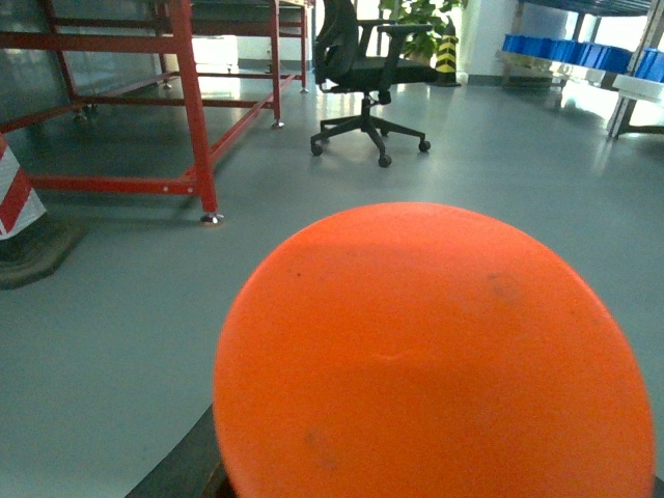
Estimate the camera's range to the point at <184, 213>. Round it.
Approx. 1.53 metres.
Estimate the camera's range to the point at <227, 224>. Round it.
Approx. 1.46 metres.
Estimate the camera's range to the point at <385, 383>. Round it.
Approx. 0.06 metres.
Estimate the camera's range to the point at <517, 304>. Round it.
Approx. 0.07 metres.
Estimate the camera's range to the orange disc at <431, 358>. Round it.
Approx. 0.06 metres.
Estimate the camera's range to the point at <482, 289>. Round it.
Approx. 0.07 metres.
